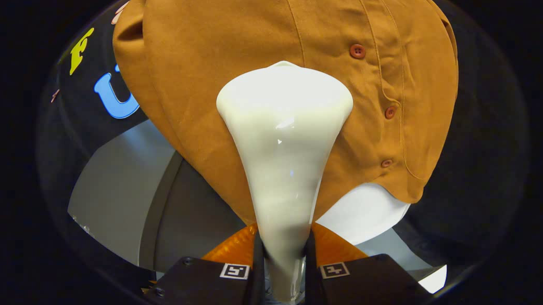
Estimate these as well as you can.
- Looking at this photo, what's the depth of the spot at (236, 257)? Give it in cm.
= 8.4
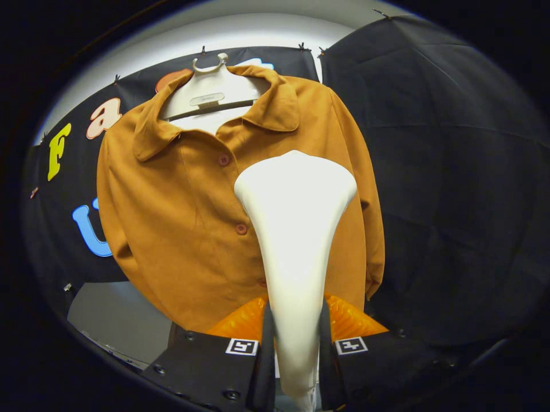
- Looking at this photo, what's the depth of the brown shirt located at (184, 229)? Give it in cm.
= 22.8
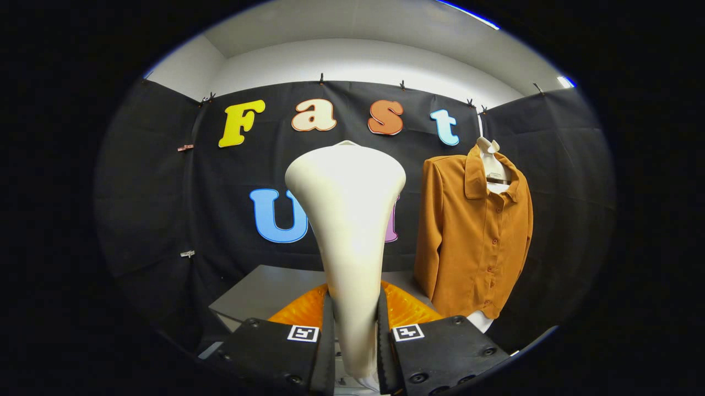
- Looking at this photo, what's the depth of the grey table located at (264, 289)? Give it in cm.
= 39.3
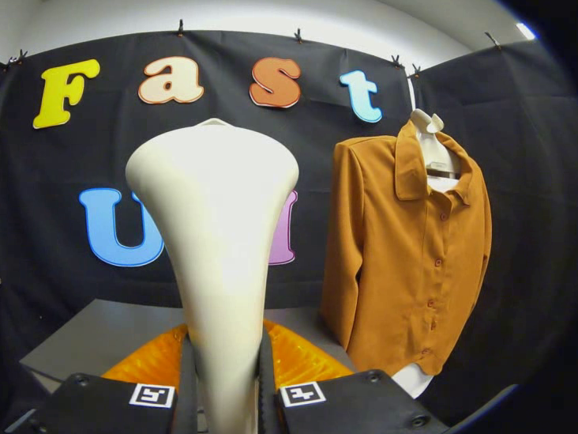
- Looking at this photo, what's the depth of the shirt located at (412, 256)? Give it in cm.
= 43.0
